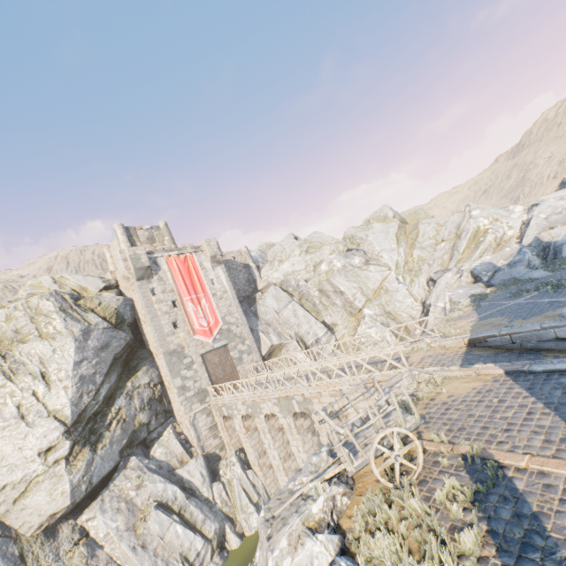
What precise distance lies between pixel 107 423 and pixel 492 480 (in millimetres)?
22291

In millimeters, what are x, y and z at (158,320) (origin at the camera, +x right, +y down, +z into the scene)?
(-10544, 3190, 24016)

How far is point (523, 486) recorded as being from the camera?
16.1 ft

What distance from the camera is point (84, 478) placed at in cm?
1709

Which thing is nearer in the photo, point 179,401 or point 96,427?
point 96,427

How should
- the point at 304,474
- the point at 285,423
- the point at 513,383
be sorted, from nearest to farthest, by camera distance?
1. the point at 304,474
2. the point at 513,383
3. the point at 285,423

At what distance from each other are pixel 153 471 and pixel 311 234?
110 feet

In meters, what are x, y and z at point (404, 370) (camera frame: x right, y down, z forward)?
(5.04, 3.61, 11.73)

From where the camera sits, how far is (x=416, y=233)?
3409cm

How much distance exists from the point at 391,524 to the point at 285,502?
7.92ft

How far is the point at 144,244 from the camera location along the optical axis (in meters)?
31.1

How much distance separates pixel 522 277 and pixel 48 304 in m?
34.3

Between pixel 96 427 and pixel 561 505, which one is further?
pixel 96 427

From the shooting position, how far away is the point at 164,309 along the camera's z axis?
24734 millimetres

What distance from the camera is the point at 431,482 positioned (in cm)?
586

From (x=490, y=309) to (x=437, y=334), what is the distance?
4556 millimetres

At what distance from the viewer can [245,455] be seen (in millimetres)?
24141

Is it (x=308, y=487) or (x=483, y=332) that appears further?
(x=483, y=332)

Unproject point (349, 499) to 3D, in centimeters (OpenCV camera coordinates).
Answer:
(148, 481, 629)

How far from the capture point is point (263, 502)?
808 inches

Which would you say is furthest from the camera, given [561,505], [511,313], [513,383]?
[511,313]

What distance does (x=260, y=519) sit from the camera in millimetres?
6469

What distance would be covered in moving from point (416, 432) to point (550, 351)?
709 cm
